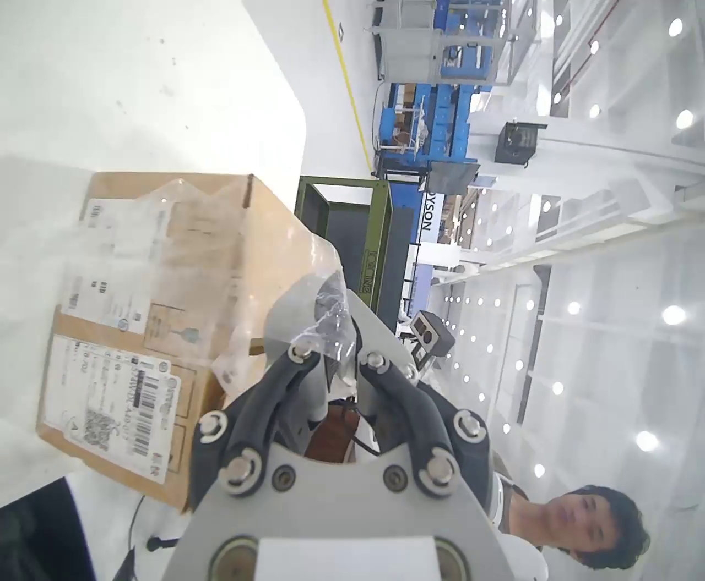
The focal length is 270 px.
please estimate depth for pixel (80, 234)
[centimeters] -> ~21.0cm.
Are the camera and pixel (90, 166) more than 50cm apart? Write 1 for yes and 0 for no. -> 0
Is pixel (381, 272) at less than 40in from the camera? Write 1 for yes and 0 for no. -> 0
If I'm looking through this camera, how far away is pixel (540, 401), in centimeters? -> ~471.3cm.
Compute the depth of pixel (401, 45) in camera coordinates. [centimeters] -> ~323.2cm.
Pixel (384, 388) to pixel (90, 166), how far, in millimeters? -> ~306mm.
